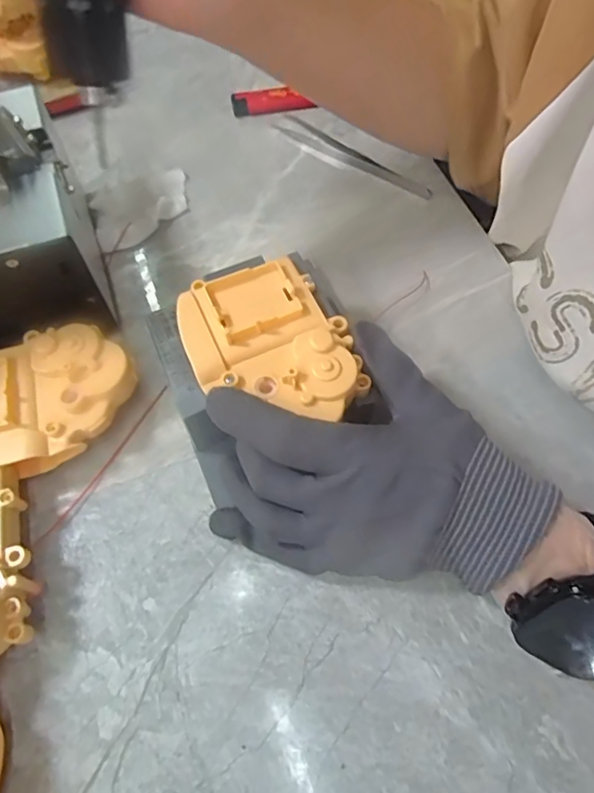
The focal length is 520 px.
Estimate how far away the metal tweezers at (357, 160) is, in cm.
38.2
